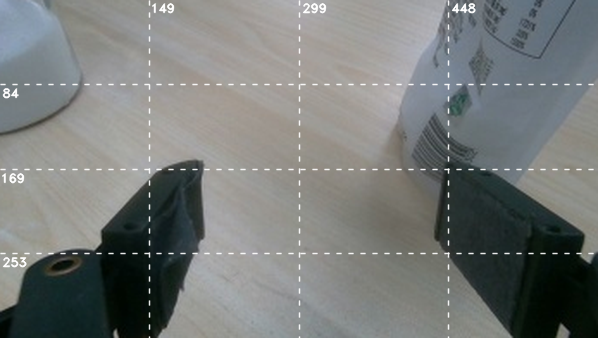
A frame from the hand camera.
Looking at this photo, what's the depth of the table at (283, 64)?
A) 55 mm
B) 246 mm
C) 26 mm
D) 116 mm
B)

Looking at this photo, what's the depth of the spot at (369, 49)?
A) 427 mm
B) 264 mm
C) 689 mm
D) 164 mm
B)

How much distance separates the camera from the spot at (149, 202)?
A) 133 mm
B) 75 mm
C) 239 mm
B)

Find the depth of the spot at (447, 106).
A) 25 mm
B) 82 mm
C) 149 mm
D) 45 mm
C)

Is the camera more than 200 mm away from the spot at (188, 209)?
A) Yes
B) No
B)

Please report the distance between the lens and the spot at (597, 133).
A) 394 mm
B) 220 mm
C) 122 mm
B)

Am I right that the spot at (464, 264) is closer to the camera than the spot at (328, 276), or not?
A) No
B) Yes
B)

